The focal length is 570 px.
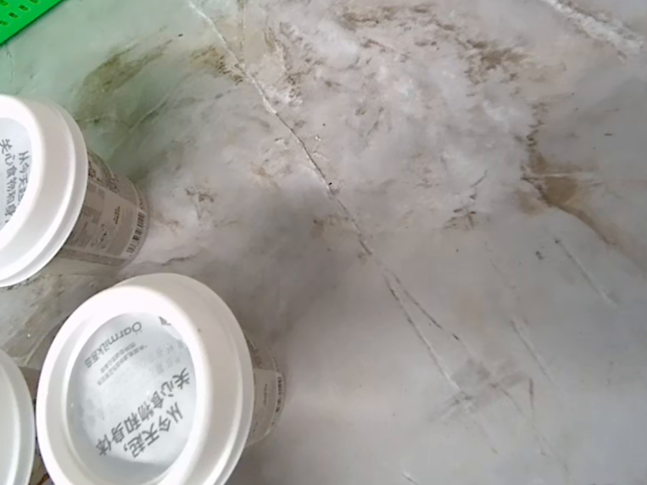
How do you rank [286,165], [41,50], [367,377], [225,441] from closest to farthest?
[225,441] → [367,377] → [286,165] → [41,50]

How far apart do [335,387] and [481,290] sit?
0.07 meters

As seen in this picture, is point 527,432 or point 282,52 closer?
point 527,432

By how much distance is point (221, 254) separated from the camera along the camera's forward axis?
26.4cm

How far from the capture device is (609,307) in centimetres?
21.4

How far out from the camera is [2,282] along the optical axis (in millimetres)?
216

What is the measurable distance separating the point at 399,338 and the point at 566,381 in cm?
6.2

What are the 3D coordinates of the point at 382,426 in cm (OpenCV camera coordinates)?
(2.3, 6.6, 22.9)

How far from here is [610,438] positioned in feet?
0.68

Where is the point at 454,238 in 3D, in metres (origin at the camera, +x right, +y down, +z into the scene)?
(0.053, -0.002, 0.235)

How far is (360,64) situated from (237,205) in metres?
0.08

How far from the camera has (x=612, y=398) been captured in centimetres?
20.9

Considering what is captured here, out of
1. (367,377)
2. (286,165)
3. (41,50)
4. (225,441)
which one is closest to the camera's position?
(225,441)

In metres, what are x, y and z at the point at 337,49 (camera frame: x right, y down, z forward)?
(0.006, -0.087, 0.267)

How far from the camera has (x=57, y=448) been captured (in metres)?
0.18

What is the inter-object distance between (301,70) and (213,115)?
0.05 m

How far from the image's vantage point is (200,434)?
0.17 meters

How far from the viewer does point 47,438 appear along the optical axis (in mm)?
179

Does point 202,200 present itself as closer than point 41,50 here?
Yes

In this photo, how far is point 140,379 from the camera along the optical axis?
0.19m

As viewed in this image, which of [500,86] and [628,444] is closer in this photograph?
[628,444]

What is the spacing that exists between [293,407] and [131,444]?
0.245ft
